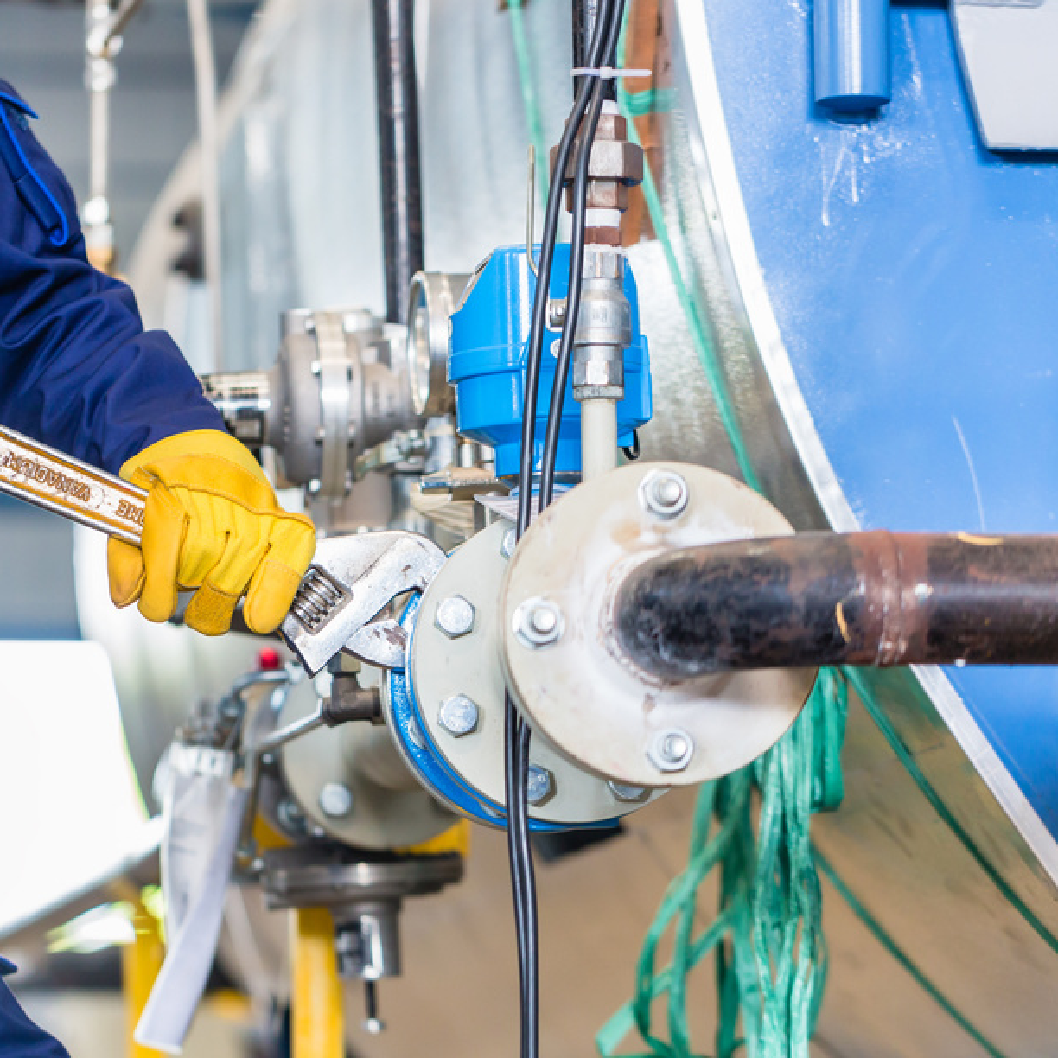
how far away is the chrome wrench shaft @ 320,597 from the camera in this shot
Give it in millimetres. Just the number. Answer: 1728
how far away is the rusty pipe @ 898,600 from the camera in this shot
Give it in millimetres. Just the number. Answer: 1439
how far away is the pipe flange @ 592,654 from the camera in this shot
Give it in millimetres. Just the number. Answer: 1558
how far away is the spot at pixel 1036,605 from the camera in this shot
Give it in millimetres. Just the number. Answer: 1440
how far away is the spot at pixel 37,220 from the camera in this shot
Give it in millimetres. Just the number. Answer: 2022
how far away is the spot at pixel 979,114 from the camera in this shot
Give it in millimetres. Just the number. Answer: 1667
